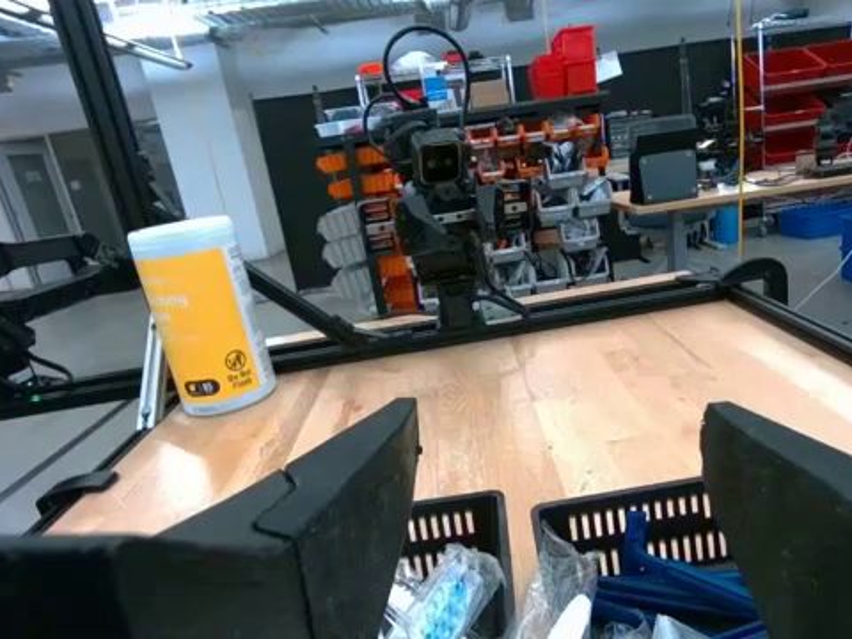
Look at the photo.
Question: Along the approach axis, how far is the trays @ (464, 522) ahead of the jaws? I need it in cm. Roughly is fine.
Answer: 16 centimeters

Question: To grab the trays @ (464, 522), do I steer left or right?
Answer: left

